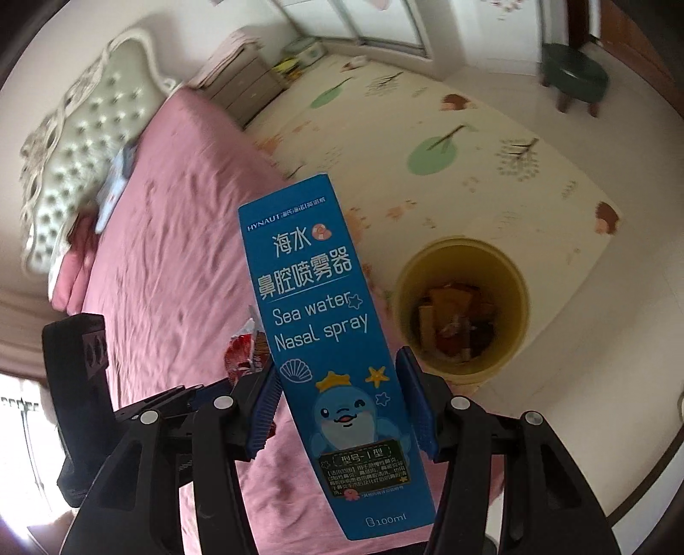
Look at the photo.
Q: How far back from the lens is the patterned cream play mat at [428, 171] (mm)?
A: About 835 millimeters.
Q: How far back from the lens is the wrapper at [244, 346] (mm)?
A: About 179 millimeters.
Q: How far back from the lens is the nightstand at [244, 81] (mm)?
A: About 1165 millimeters.
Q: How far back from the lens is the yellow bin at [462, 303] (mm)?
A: About 671 millimeters.
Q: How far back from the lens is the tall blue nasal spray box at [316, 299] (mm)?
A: About 103 millimeters.
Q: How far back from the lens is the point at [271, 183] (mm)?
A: About 531 millimeters.
